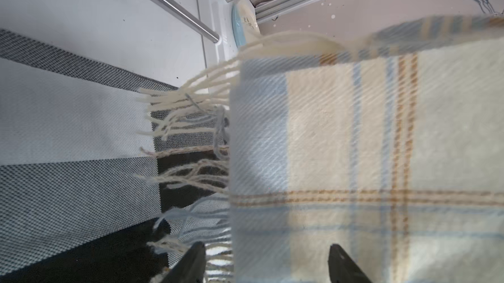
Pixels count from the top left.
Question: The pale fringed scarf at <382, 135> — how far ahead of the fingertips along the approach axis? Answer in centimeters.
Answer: Around 2.5 cm

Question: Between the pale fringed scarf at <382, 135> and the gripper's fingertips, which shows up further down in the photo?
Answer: The gripper's fingertips

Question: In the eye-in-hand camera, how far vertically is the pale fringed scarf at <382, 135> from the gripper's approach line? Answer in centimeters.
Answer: 4.8 cm up

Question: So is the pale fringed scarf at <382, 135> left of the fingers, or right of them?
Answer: Right

